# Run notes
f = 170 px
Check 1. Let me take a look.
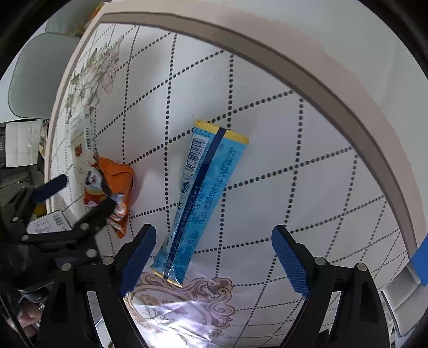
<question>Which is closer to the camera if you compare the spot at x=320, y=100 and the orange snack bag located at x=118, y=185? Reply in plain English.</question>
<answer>The nearer one is the spot at x=320, y=100.</answer>
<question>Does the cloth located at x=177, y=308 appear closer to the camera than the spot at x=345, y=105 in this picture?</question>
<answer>no</answer>
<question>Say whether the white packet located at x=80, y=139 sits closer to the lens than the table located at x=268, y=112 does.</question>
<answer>no</answer>
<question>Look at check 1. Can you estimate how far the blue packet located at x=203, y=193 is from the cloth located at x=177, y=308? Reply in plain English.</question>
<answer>Approximately 0.216 m.</answer>
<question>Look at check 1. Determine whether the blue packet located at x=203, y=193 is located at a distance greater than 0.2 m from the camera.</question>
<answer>no</answer>
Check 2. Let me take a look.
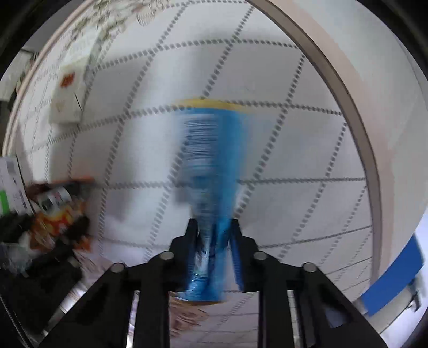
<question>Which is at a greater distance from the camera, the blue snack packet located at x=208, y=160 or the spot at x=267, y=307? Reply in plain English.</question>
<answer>the blue snack packet located at x=208, y=160</answer>
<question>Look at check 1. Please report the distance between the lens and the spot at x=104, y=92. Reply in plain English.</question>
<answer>About 0.148 m.</answer>
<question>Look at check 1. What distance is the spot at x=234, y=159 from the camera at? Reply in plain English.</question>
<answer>It's about 0.119 m away.</answer>
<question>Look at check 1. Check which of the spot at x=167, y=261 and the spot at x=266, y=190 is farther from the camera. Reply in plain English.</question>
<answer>Probably the spot at x=167, y=261.</answer>
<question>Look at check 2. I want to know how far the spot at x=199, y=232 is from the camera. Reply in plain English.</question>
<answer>The spot at x=199, y=232 sits about 0.103 m away.</answer>
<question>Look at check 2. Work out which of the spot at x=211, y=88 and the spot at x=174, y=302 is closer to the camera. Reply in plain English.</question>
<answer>The spot at x=211, y=88, I think.</answer>
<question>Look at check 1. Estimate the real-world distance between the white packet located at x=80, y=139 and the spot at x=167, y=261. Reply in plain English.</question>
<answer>I get 0.204 m.</answer>
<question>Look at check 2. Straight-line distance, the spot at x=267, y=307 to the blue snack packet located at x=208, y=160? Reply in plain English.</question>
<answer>About 0.076 m, straight-line.</answer>
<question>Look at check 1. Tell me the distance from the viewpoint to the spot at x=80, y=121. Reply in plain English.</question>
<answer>Maybe 0.170 m.</answer>
